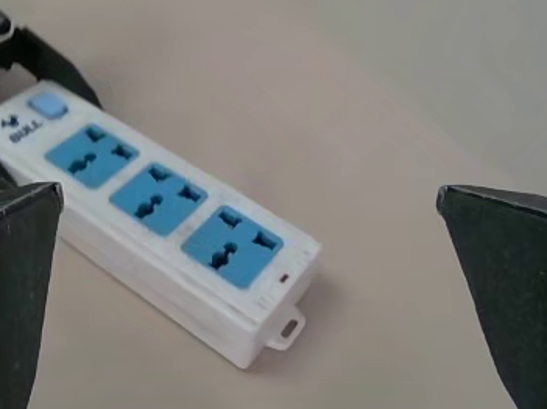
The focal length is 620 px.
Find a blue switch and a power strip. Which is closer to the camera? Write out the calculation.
Blue switch: at (49, 104), depth ≈ 31.5 cm
Power strip: at (181, 237), depth ≈ 26.4 cm
Compare the depths: 26.4 < 31.5
Closer: power strip
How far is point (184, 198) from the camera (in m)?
0.285
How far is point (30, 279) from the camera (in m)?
0.086
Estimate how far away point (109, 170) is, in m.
0.289
